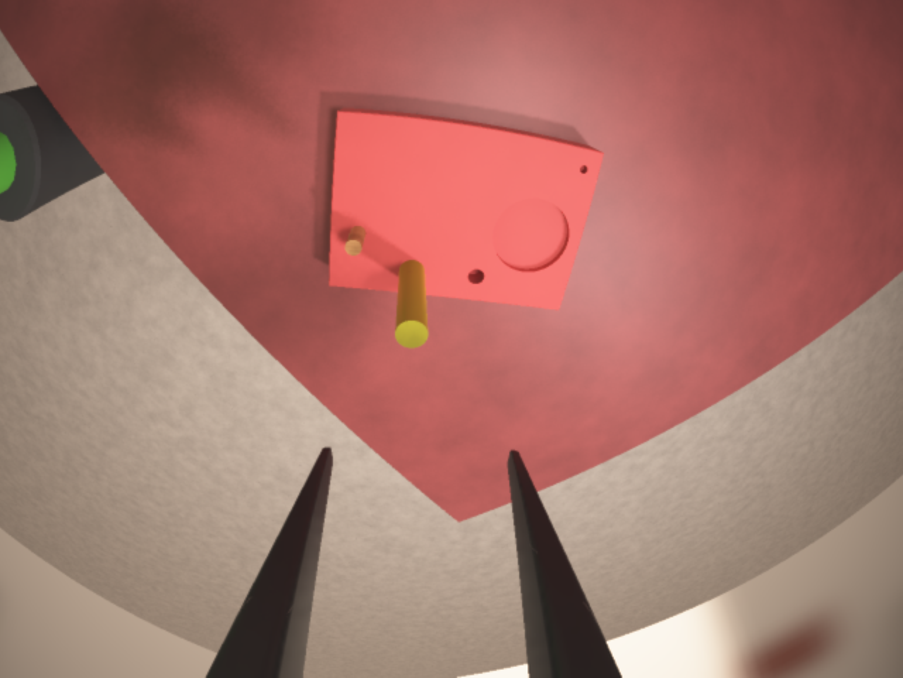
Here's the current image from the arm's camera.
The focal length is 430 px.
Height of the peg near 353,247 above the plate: 2 centimetres
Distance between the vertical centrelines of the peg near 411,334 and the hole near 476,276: 3 centimetres
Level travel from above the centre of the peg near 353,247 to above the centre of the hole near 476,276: 7 centimetres
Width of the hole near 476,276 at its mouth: 1 centimetre
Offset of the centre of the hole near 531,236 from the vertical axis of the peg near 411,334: 7 centimetres
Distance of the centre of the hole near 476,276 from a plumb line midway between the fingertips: 3 centimetres
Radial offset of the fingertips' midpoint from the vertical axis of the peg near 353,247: 3 centimetres
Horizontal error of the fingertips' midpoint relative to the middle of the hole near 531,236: 6 centimetres
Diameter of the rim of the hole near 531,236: 4 centimetres
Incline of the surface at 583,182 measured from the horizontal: 0 deg
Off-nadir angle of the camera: 35 deg
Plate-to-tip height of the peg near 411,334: 6 centimetres
